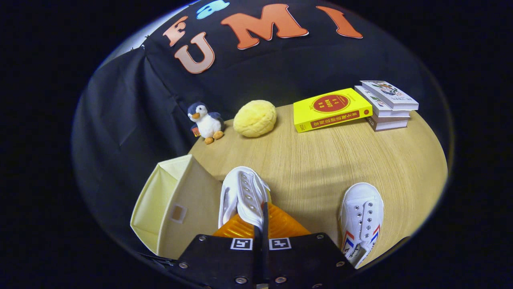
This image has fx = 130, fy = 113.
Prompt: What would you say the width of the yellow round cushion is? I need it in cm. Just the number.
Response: 14.9

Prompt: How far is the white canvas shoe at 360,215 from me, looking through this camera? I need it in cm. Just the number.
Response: 12.7

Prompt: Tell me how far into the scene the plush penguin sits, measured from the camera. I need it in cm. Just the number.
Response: 56.7

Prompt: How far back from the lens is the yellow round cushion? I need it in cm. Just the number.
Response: 42.3

